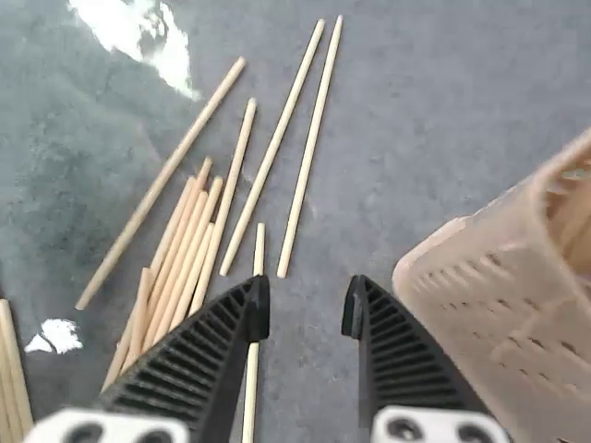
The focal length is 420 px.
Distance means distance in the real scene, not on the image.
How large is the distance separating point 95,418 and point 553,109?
12.77 inches

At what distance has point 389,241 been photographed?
263mm

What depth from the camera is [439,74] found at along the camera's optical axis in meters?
0.299

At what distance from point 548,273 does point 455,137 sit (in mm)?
196

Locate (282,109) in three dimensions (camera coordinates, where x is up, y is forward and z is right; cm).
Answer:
(7.9, 29.0, -1.5)

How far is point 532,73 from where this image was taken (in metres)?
0.301

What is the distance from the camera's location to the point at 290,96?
292mm

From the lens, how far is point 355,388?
23.9 cm

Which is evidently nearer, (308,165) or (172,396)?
(172,396)

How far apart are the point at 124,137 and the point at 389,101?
0.603 feet

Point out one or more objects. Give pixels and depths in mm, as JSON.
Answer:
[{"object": "basket wall", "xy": [508, 295], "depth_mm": 133}]

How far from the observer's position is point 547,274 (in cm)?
10.7

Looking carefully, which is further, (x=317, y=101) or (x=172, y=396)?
(x=317, y=101)

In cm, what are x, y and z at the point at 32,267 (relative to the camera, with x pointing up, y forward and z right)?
(-2.8, 25.8, -16.8)

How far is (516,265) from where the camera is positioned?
117 mm

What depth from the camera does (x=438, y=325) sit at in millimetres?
227

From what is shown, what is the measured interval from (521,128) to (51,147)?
1.046 feet

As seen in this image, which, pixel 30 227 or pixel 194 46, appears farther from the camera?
pixel 194 46
